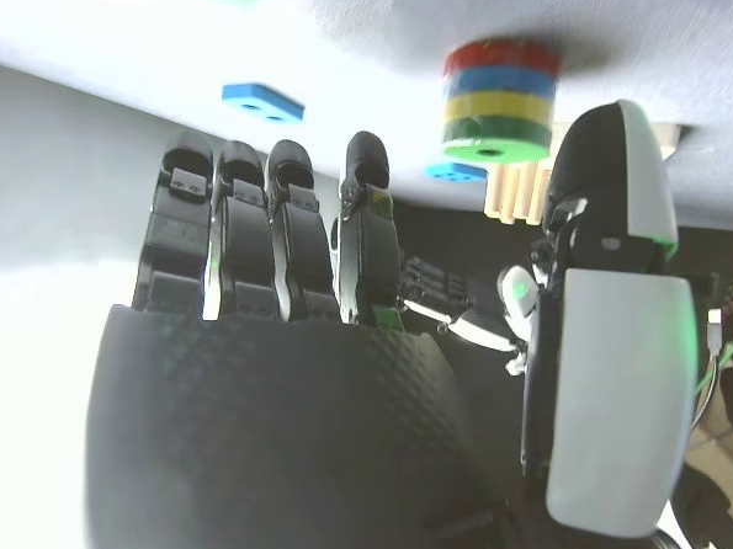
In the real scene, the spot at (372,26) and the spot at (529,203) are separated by six inches, point to point.
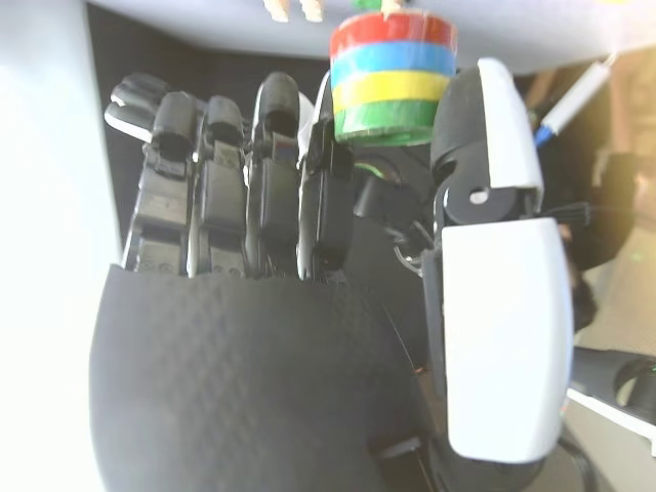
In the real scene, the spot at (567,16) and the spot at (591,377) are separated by eighteen inches, point to point.
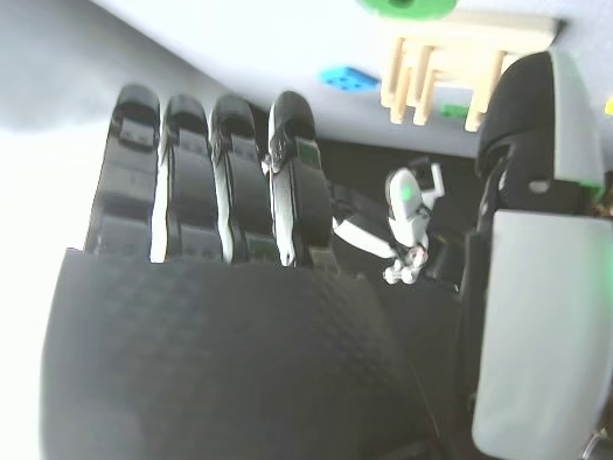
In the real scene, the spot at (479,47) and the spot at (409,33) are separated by two inches, point to point.
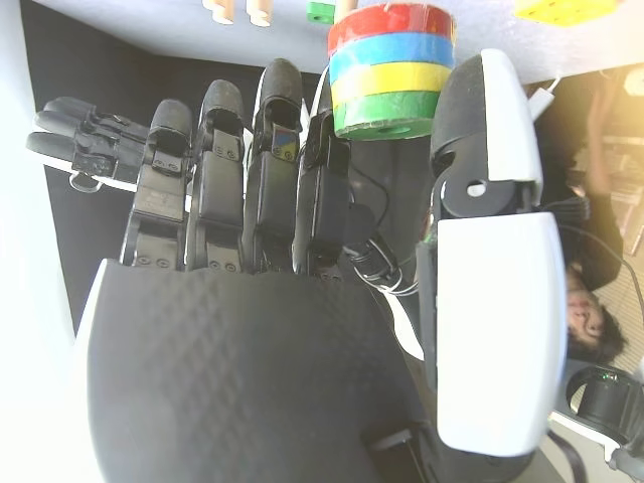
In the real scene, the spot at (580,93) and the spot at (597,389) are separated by fifteen inches, point to point.
